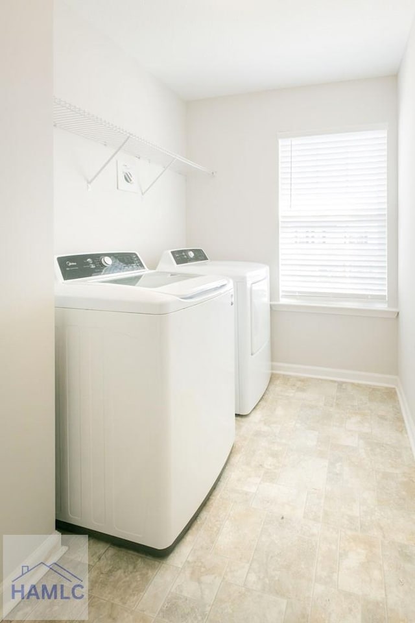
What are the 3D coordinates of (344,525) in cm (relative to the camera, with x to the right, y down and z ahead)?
(55, 86, 162)

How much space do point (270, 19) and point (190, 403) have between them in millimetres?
2121

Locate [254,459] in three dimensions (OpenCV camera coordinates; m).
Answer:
(0.25, 0.77, 2.12)

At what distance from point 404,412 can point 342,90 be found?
7.92 ft

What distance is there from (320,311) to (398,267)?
2.20 ft

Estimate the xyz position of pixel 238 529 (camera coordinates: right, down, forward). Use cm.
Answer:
(12, 86, 161)

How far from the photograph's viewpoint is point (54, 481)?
1487 millimetres

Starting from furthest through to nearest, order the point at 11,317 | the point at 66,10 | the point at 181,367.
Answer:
the point at 66,10 > the point at 181,367 > the point at 11,317

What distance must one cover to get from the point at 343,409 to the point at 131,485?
177cm

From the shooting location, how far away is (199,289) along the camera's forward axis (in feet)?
5.37

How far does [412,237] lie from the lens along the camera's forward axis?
2.38 metres

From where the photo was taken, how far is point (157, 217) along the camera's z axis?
10.3 feet

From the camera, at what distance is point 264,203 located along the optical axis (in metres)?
3.42

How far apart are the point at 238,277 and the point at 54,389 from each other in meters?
1.39

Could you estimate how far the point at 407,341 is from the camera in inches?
104

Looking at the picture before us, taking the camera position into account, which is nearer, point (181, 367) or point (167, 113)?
point (181, 367)

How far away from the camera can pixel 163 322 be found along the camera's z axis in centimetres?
137

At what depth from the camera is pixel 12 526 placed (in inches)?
51.2

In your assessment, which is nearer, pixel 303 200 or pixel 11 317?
pixel 11 317

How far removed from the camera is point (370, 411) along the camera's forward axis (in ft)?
8.97

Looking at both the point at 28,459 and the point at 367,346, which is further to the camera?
the point at 367,346

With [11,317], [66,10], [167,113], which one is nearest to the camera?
[11,317]

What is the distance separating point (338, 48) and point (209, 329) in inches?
83.2
